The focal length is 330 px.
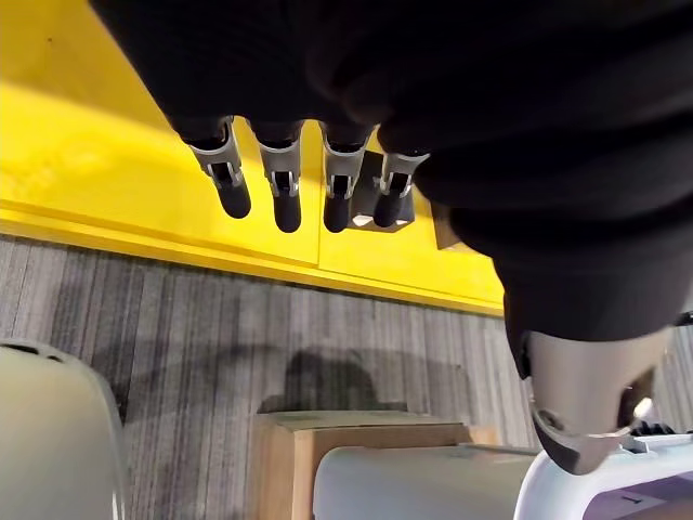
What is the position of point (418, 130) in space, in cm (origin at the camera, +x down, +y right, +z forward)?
(-2.7, 1.3, 6.3)

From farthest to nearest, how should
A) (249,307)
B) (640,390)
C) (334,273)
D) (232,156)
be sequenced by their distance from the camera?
(249,307)
(334,273)
(232,156)
(640,390)

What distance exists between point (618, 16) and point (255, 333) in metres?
0.59

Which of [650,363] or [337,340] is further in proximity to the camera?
[337,340]

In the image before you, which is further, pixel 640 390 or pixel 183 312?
pixel 183 312

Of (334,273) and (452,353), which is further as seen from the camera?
(452,353)

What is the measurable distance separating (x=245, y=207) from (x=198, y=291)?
42.8 centimetres

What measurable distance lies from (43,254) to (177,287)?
0.17 m

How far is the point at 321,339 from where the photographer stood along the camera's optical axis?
2.048 feet

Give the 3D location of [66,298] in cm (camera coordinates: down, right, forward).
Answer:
(3.8, -40.7, 46.8)

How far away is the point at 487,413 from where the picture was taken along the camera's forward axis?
77.6cm

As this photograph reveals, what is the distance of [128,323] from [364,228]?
38.2cm

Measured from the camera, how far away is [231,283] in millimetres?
574

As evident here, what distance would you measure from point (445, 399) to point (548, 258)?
747mm

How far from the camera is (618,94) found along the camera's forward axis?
0.04 m

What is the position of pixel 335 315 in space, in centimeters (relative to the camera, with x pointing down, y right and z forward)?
(8.9, -3.5, 64.8)

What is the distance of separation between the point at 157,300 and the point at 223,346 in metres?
0.12

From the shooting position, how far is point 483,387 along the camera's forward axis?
791 millimetres

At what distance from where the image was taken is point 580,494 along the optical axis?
0.17 meters

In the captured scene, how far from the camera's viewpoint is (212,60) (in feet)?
0.22

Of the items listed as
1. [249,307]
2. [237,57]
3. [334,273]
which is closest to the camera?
[237,57]

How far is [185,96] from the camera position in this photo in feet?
0.25

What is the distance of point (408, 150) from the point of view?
0.231ft
